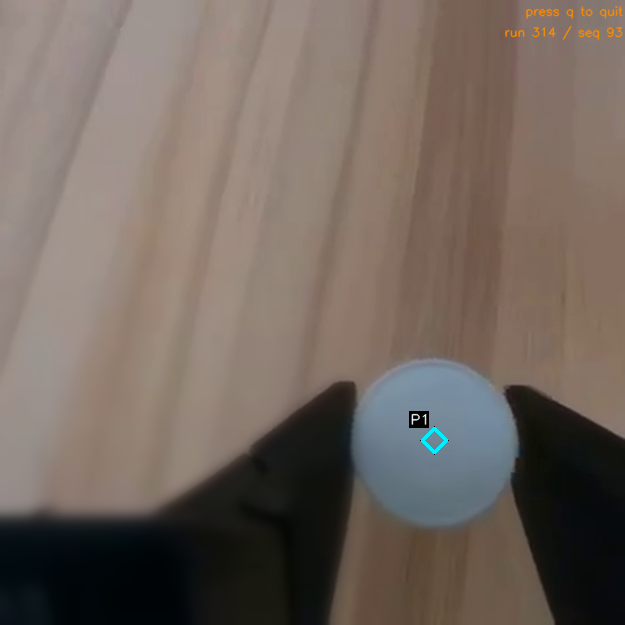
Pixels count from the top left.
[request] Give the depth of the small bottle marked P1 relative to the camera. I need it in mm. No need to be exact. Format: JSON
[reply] {"value_mm": 90}
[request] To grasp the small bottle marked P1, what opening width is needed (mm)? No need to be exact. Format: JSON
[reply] {"value_mm": 26}
